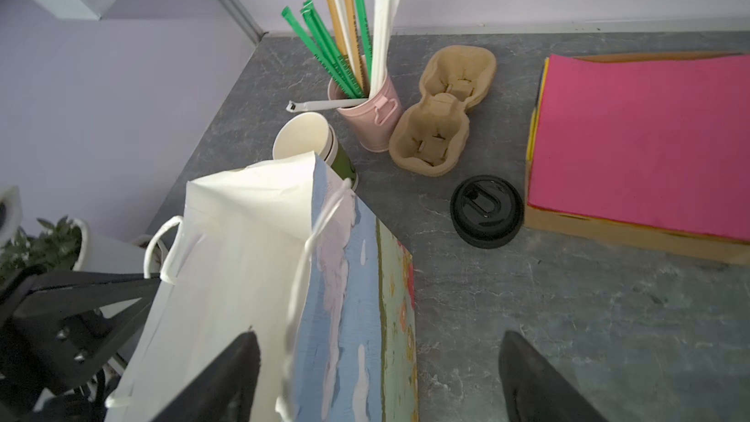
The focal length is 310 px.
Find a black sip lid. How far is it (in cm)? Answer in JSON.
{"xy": [487, 202], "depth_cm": 39.2}
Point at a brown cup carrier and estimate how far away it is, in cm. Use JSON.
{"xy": [429, 137], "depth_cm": 48.0}
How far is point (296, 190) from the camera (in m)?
0.241
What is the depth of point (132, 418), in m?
0.189
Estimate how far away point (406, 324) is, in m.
0.355
